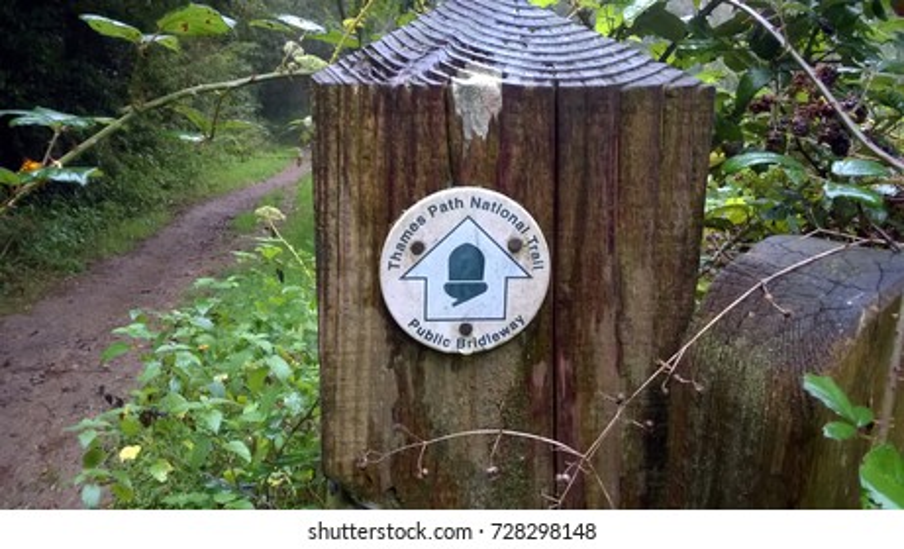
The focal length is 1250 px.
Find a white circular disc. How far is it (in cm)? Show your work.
Position in the image: (465, 269)
Opposite edges: (387, 306), (542, 234)
Apparent size = sqrt((542 - 387)^2 + (306 - 234)^2) = 171 px
Physical size: about 7.9 cm
Depth = focal length * physical size / apparent size = 1250 * 7.9 / 171 = 57.7 cm
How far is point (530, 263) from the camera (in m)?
0.582
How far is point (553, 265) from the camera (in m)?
0.588
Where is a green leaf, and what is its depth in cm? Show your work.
Position in the image: (759, 161)
Opposite edges: (722, 163), (799, 161)
Apparent size = sqrt((799 - 722)^2 + (163 - 161)^2) = 77 px
Physical size: about 4.0 cm
Depth = focal length * physical size / apparent size = 1250 * 4.0 / 77 = 64.9 cm
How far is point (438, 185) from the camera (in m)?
0.573
